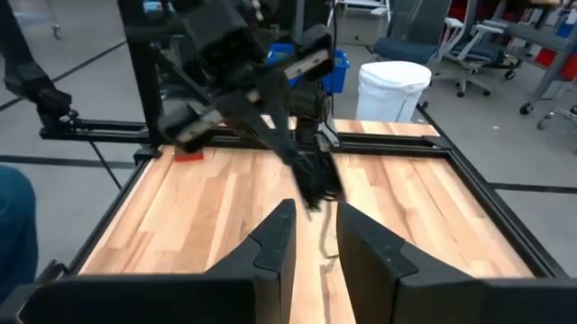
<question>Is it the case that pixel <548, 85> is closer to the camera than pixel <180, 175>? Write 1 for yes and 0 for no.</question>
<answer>0</answer>
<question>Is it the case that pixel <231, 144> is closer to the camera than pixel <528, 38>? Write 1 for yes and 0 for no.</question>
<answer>1</answer>
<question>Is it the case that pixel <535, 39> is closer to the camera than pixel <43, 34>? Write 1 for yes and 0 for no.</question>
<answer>1</answer>
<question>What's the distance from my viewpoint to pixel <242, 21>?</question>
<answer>Around 0.23 m</answer>
